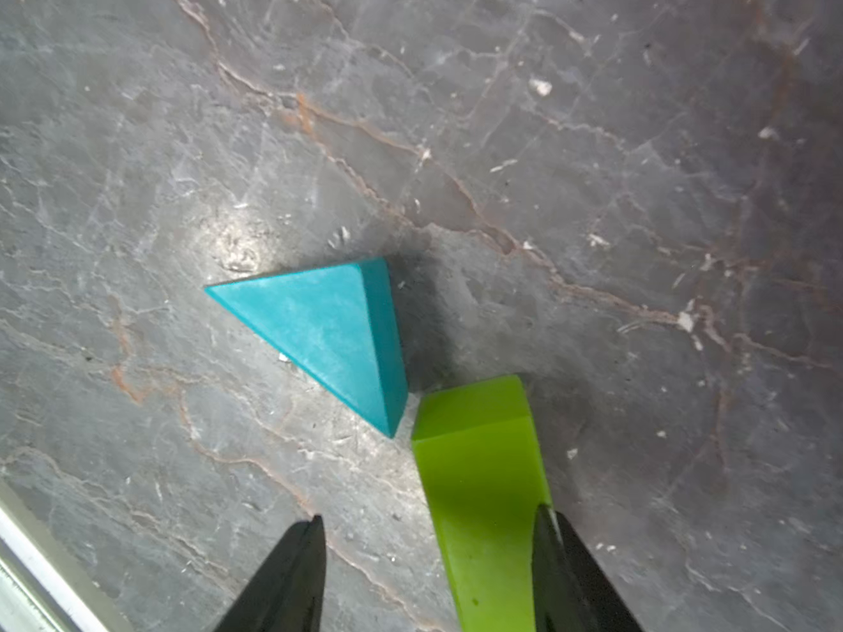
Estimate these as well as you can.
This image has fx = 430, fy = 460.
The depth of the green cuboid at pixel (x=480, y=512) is 104 millimeters.
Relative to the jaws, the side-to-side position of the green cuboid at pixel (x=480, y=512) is 11 millimeters right.
